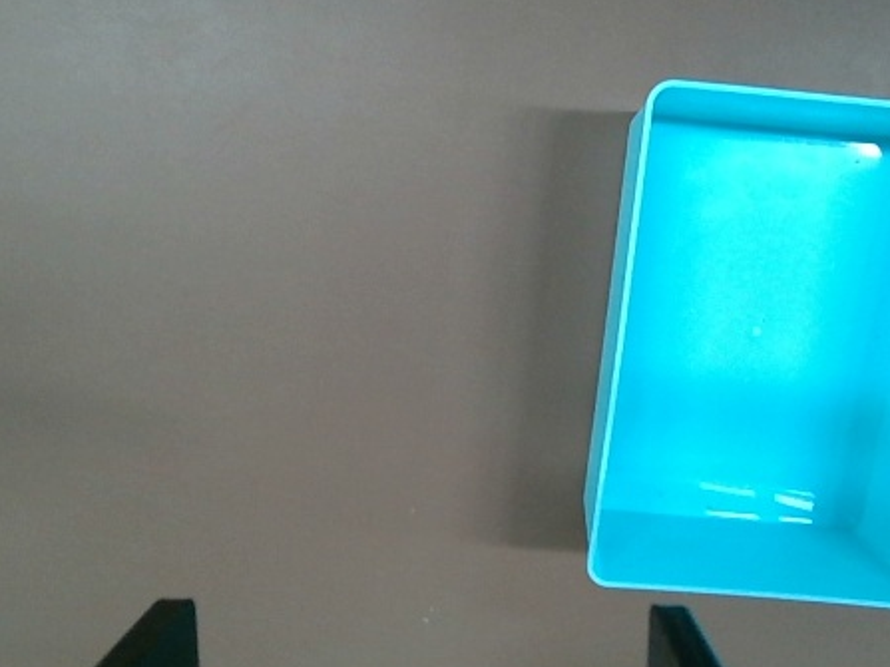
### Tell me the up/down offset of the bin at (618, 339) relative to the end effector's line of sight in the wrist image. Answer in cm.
up by 2.4

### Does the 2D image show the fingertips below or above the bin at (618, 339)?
below

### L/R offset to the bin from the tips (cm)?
right by 9.9

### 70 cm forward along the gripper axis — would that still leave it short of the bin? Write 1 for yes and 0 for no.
0

